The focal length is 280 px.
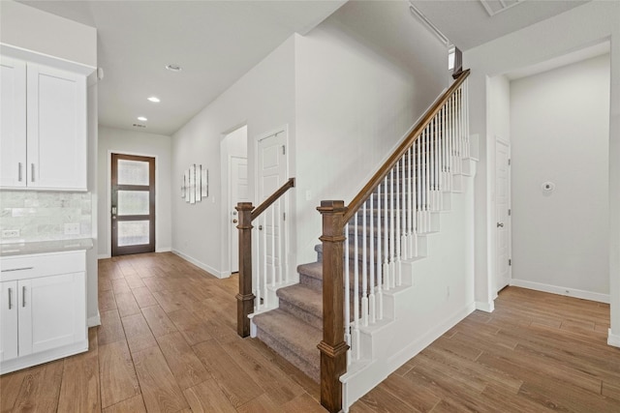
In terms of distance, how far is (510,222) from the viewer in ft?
13.5

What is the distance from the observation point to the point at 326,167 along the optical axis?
326 centimetres

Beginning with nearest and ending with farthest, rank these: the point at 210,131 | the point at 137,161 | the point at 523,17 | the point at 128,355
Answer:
the point at 128,355 → the point at 523,17 → the point at 210,131 → the point at 137,161

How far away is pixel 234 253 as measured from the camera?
4.79 metres

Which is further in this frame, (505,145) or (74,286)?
(505,145)

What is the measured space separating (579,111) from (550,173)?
0.82m

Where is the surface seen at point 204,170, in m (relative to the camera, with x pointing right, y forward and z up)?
(-1.94, 5.19, 0.66)

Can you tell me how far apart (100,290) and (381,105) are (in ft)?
15.4

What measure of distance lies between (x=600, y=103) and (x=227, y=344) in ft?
16.6

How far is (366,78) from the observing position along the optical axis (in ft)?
12.1

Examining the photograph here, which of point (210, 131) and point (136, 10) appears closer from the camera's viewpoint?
point (136, 10)

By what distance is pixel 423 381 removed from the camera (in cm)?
196

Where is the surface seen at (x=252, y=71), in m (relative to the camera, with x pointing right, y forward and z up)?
(-0.77, 3.73, 1.80)

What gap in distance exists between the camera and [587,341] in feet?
8.05

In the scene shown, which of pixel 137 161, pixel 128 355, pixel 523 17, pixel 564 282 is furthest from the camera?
pixel 137 161

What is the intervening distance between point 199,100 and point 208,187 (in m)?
1.50

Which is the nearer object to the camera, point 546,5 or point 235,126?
point 546,5

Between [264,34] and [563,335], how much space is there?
4145mm

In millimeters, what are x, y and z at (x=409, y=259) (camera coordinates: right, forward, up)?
(811, 2297, -435)

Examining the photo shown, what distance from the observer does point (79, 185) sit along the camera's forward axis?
2613mm

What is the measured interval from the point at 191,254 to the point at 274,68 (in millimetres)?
4170

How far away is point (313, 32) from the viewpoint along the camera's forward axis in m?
3.11

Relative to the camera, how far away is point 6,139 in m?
2.32
